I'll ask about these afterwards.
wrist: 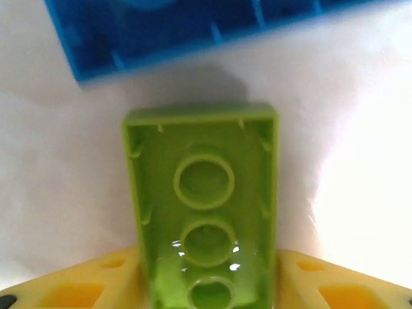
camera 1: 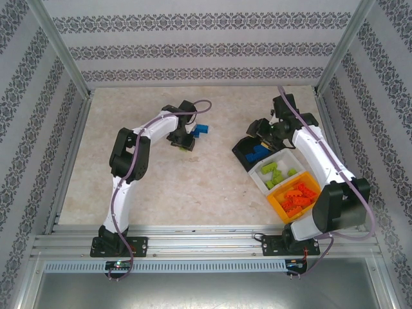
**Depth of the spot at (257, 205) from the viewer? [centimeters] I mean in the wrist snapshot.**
I'd say 7.8 centimetres.

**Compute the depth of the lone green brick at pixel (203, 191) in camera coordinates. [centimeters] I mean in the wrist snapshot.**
7.5 centimetres from the camera.

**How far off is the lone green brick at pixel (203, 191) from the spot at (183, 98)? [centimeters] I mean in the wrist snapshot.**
Best guess: 2.2 centimetres.

